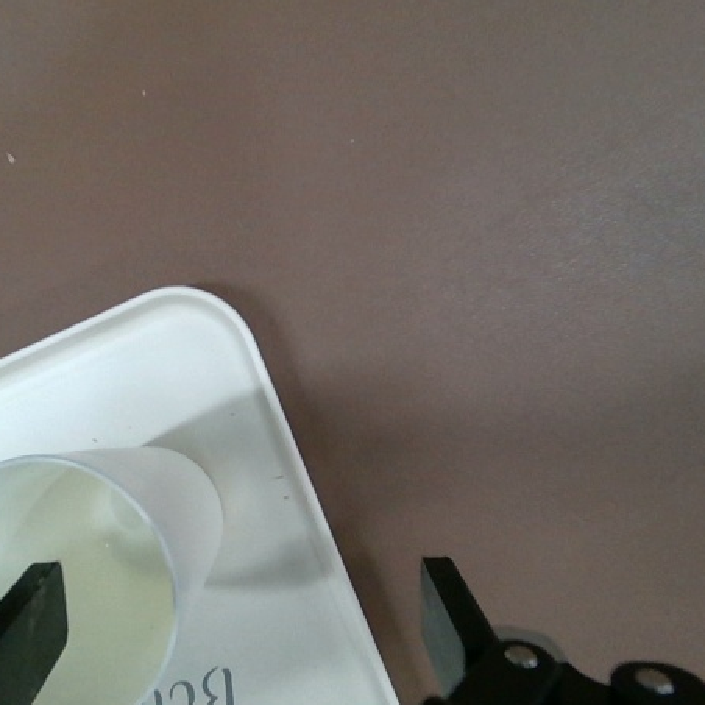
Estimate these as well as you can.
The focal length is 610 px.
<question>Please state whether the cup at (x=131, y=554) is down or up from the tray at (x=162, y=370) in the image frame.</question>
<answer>down</answer>
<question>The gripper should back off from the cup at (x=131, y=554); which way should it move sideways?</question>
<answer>right</answer>
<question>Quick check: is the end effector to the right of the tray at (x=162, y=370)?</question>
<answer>yep</answer>
